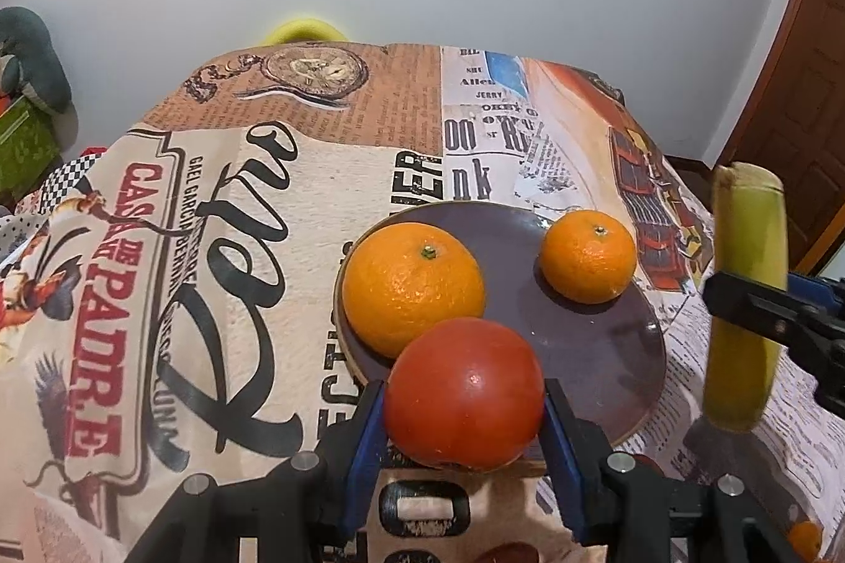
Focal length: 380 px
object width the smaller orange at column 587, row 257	6 cm
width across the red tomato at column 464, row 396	4 cm
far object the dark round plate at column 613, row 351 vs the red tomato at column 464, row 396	The dark round plate
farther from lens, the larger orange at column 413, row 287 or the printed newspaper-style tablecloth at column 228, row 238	The printed newspaper-style tablecloth
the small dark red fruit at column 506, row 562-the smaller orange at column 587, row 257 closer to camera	The small dark red fruit
